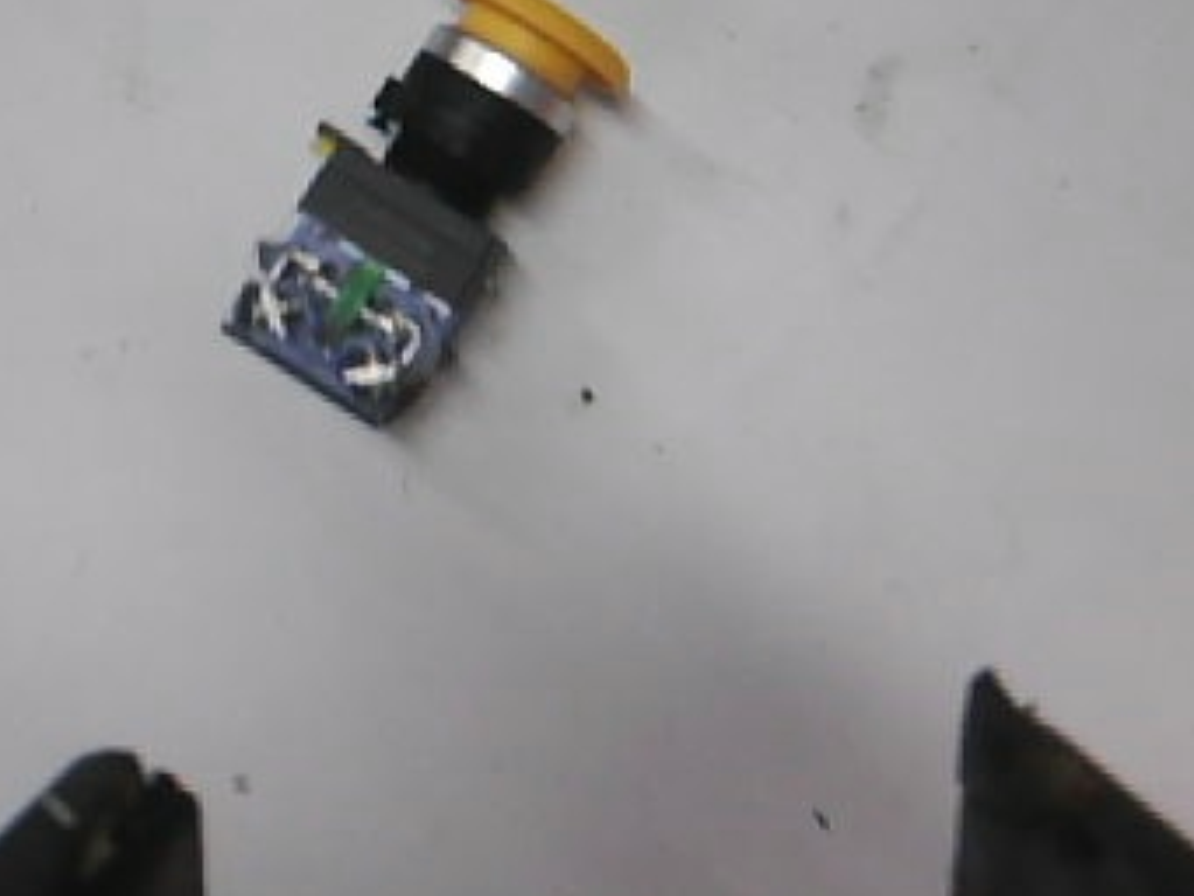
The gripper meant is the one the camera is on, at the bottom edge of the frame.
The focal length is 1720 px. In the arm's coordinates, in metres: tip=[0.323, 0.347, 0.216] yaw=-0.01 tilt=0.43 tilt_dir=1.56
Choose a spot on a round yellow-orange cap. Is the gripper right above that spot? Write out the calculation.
Round yellow-orange cap: at (502, 8)
Going straight down, the gripper lands at: (573, 645)
Gap right in the image ≈ -0.009 m
Gap up in the image ≈ 0.106 m
Image right, in the arm's axes = (cos(yaw), sin(yaw)) = (cos(-0.01), sin(-0.01)) = (1.000, -0.010)
Image up, in the arm's axes = (-sin(yaw), cos(yaw)) = (0.010, 1.000)
Move = gap right · image right + gap up · image up = -0.009 · (1.000, -0.010) + 0.106 · (0.010, 1.000) = (-0.008, 0.106) m
New position = tip + move = (0.323, 0.347) + (-0.008, 0.106) = (0.315, 0.453) m
Length of the move = √((-0.008)² + 0.106²) = 0.106 m
Lined up (within 0.02 m)? 0.106 ≥ 0.02, so no
